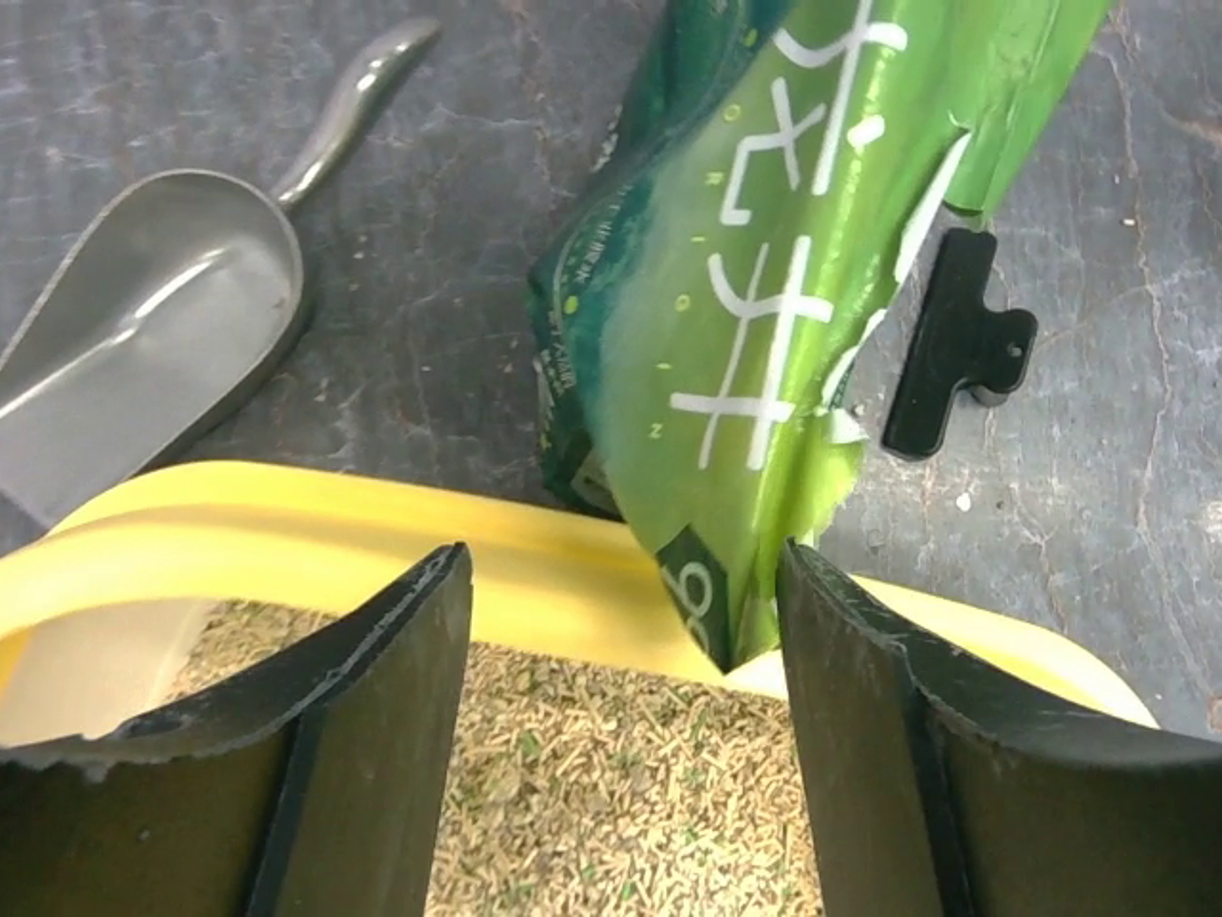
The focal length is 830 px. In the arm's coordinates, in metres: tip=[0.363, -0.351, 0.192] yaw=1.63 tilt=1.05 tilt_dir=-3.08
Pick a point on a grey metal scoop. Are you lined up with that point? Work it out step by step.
Grey metal scoop: pixel (165, 323)
Where the gripper would land if lowered vertically: (625, 573)
Error right in the image ≈ -0.182 m
Error up in the image ≈ 0.101 m
Image right, in the arm's axes = (cos(yaw), sin(yaw)) = (cos(1.63), sin(1.63)) = (-0.059, 0.998)
Image up, in the arm's axes = (-sin(yaw), cos(yaw)) = (-0.998, -0.059)
Move = error right * image right + error up * image up = -0.182 * (-0.059, 0.998) + 0.101 * (-0.998, -0.059) = (-0.090, -0.188) m
New position = tip + move = (0.363, -0.351) + (-0.090, -0.188) = (0.273, -0.539) m
Distance to move = sqrt((-0.090)^2 + (-0.188)^2) = 0.208 m
Lined up (within 0.02 m)? 0.208 >= 0.02, so no
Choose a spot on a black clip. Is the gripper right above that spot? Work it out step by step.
Black clip: pixel (974, 342)
Where the gripper would land if lowered vertically: (625, 573)
Error right in the image ≈ 0.143 m
Error up in the image ≈ 0.099 m
Image right, in the arm's axes = (cos(yaw), sin(yaw)) = (cos(1.63), sin(1.63)) = (-0.059, 0.998)
Image up, in the arm's axes = (-sin(yaw), cos(yaw)) = (-0.998, -0.059)
Move = error right * image right + error up * image up = 0.143 * (-0.059, 0.998) + 0.099 * (-0.998, -0.059) = (-0.107, 0.137) m
New position = tip + move = (0.363, -0.351) + (-0.107, 0.137) = (0.256, -0.214) m
Distance to move = sqrt((-0.107)^2 + 0.137^2) = 0.174 m
Lined up (within 0.02 m)? 0.174 >= 0.02, so no
